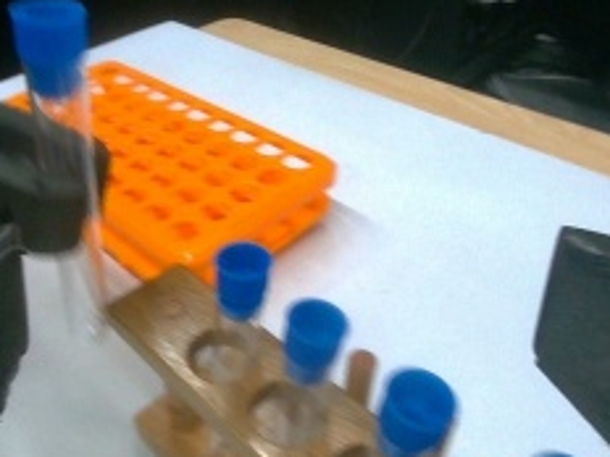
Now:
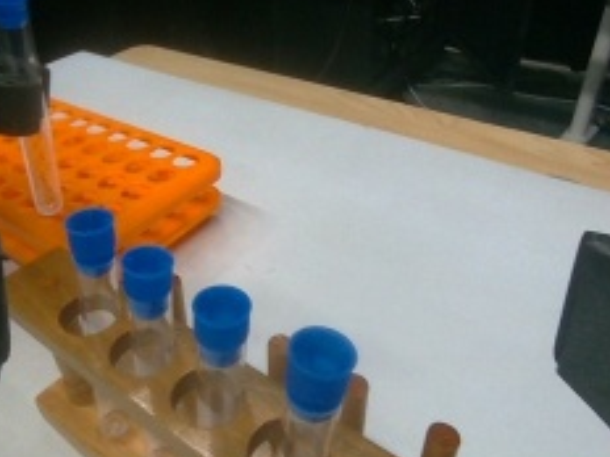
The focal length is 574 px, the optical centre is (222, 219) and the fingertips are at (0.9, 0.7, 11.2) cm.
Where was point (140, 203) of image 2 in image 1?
[251, 207]
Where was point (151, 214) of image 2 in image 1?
[262, 220]
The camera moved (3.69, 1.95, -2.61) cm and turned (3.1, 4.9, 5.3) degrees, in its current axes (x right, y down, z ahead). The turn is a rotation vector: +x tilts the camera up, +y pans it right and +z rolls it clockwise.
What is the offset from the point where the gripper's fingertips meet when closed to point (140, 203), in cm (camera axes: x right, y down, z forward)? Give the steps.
Match in image 1: (251, 207)
Lens distortion: small
Corrected for the turn = (251, 207) rotated by (-3.1, -4.9, -5.3) degrees = (202, 238)
Parallax in x = 202 − 140 = 62 px
Pixels from centre = 202 − 222 = -20 px
Depth = (focal length × move right − pixels from centre × move ahead) ÷ parallax = (574 × 3.69 − (-20) × (-2.61)) ÷ 62 = (2118.06 − 52.2) ÷ 62 = 2065.86 ÷ 62 = 33.3 cm
Right of the camera = (x − centre x) × depth ÷ focal length = (140 − 222) × 33.3 ÷ 574 = -4.8 cm
Down from the camera = (y − centre y) × depth ÷ focal length = (203 − 219) × 33.3 ÷ 574 = -0.9 cm
From the fingertips = (right, down, depth) − fingertips = (-4.8, -0.9, 33.3) − (0.9, 0.7, 11.2) = (-5.7, -1.6, 22.1) cm
Between the fingers? no
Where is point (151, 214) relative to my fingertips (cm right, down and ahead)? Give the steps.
Match in image 1: (262, 220)
Lens distortion: small
Corrected for the turn = (262, 220) rotated by (-3.1, -4.9, -5.3) degrees = (214, 250)
Parallax in x = 214 − 151 = 63 px
Pixels from centre = 214 − 222 = -8 px
Depth = (focal length × move right − pixels from centre × move ahead) ÷ parallax = (574 × 3.69 − (-8) × (-2.61)) ÷ 63 = (2118.06 − 20.88) ÷ 63 = 2097.18 ÷ 63 = 33.3 cm
Right of the camera = (x − centre x) × depth ÷ focal length = (151 − 222) × 33.3 ÷ 574 = -4.1 cm
Down from the camera = (y − centre y) × depth ÷ focal length = (214 − 219) × 33.3 ÷ 574 = -0.3 cm
From the fingertips = (right, down, depth) − fingertips = (-4.1, -0.3, 33.3) − (0.9, 0.7, 11.2) = (-5.0, -1.0, 22.1) cm
Between the fingers? no
